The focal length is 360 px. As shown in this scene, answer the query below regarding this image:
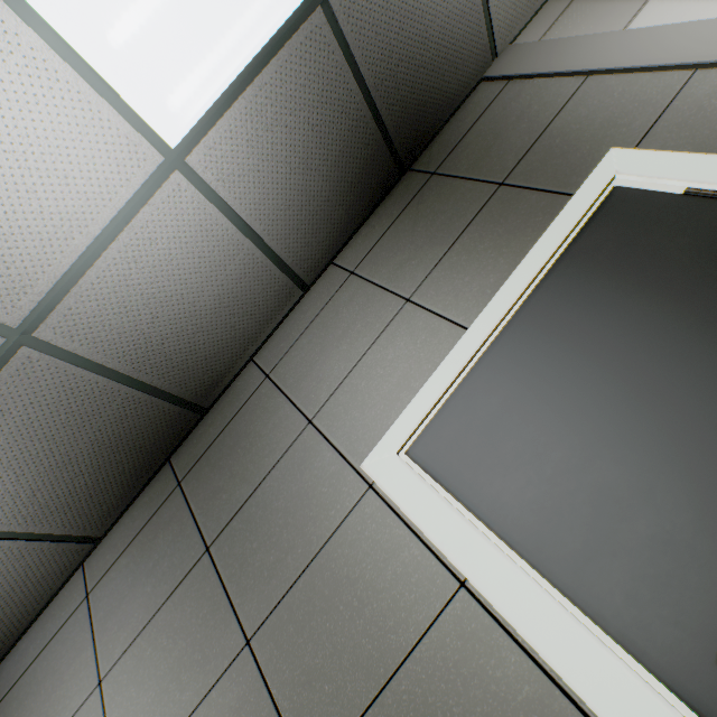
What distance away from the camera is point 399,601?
1286mm

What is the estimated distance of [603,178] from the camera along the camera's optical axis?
1.62 meters

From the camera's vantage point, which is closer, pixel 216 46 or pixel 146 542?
pixel 216 46

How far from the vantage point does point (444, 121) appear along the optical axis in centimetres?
238

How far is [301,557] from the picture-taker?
154 centimetres

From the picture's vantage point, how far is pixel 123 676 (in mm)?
1713

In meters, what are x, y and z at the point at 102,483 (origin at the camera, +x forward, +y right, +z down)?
(2.04, -1.46, 0.71)

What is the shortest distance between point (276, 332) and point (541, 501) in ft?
5.65

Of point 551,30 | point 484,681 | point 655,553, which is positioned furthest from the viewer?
point 551,30

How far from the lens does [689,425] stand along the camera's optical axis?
1102mm

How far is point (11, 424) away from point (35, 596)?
48.6 inches

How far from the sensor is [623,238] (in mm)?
1462

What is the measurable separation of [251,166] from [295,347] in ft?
3.20

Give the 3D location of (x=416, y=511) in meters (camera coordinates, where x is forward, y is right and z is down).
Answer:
(1.37, 0.22, 0.58)

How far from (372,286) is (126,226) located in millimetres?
1218

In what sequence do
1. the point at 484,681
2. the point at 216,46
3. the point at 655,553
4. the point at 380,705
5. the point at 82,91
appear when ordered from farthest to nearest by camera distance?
the point at 216,46, the point at 82,91, the point at 380,705, the point at 484,681, the point at 655,553

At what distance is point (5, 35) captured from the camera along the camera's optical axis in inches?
45.0

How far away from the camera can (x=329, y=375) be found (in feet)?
6.31

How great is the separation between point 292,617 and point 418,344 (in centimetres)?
128

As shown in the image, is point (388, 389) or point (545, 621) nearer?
point (545, 621)

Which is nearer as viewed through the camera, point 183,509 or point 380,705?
point 380,705

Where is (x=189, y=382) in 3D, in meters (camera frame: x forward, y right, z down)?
(2.09, -0.98, 0.14)

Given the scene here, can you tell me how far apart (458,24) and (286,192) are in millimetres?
1467
